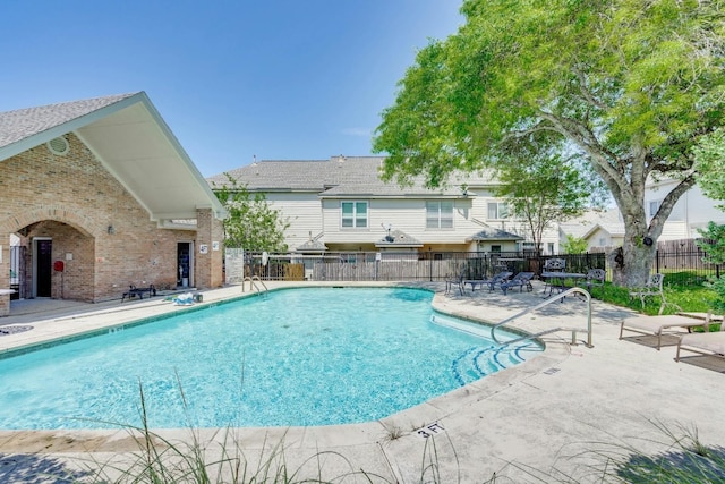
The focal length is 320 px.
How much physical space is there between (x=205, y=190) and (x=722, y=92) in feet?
55.4

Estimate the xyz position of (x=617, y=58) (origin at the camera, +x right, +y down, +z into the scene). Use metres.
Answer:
(6.96, -5.00, 8.71)

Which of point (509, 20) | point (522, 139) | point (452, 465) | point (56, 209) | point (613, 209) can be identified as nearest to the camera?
point (452, 465)

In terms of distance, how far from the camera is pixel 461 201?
73.2 ft

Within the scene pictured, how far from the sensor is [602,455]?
255 cm

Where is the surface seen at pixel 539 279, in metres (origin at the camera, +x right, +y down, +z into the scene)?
(10.22, 2.16, 18.44)

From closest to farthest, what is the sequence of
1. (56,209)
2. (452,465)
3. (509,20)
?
(452,465)
(509,20)
(56,209)

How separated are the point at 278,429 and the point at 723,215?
97.1ft

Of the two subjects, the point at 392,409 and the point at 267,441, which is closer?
the point at 267,441

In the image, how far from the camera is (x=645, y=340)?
5926 millimetres

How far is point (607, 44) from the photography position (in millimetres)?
8648

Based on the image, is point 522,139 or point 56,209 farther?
point 522,139

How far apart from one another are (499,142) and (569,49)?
345 centimetres

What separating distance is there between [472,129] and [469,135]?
19.8 inches

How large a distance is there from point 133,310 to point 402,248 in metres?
15.3

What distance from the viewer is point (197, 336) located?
348 inches

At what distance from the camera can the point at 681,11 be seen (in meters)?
7.93

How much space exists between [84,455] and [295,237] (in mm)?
20340

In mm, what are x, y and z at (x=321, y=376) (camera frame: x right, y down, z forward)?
(-785, 2560, 6074)

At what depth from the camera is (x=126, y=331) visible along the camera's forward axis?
855cm

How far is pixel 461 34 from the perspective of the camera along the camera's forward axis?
9883 mm

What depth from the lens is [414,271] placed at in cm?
1964
